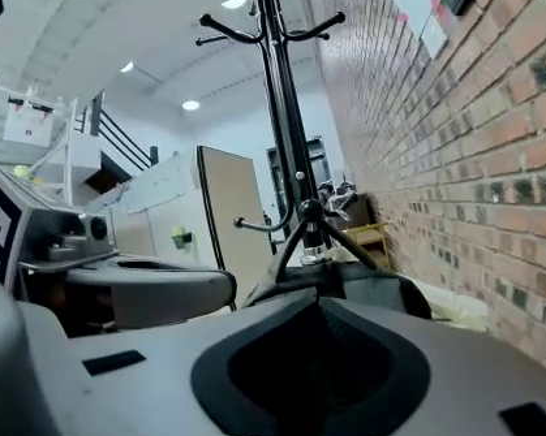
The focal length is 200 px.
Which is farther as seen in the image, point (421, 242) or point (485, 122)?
point (421, 242)

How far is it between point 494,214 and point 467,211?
0.117 meters

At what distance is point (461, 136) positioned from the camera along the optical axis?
31.8cm

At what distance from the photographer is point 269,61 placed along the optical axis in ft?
0.952

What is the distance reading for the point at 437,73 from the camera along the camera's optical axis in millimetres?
322

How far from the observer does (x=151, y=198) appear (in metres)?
1.982

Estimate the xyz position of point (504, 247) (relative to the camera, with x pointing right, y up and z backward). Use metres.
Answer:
(0.484, -0.079, -0.240)

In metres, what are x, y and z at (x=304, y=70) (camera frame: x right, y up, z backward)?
(0.686, 4.150, -4.695)

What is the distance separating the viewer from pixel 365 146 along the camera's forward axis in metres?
1.624

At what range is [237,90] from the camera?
5282mm

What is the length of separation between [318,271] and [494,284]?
19.20 inches

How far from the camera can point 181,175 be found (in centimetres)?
178.2

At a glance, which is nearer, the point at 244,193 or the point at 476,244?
the point at 476,244

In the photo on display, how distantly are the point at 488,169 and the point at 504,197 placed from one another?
75 millimetres

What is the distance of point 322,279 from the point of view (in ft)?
0.723

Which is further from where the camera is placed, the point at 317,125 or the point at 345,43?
the point at 317,125

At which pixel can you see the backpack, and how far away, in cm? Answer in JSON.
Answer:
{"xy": [359, 285], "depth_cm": 20.2}

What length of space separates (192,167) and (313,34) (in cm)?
166.7
